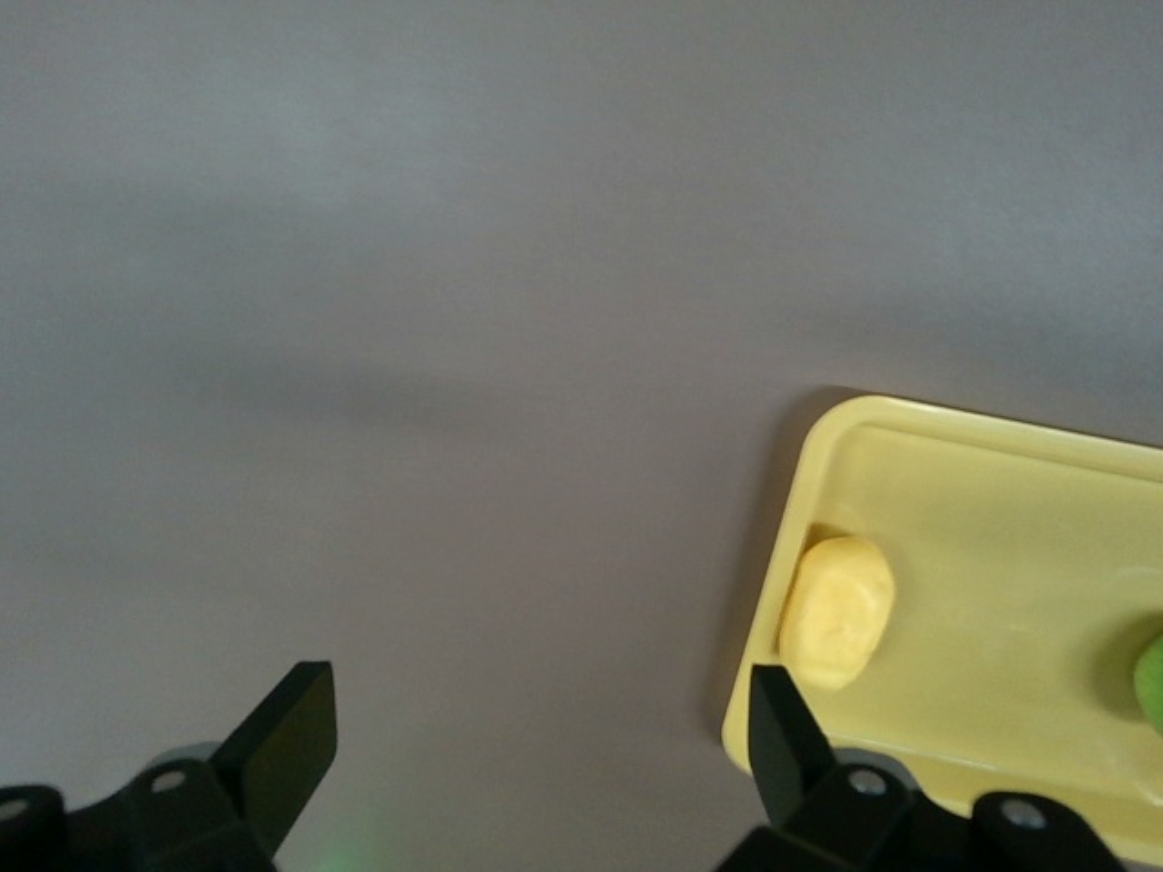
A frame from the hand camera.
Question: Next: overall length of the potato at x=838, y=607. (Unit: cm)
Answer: ~9.2 cm

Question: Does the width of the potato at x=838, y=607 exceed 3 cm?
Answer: Yes

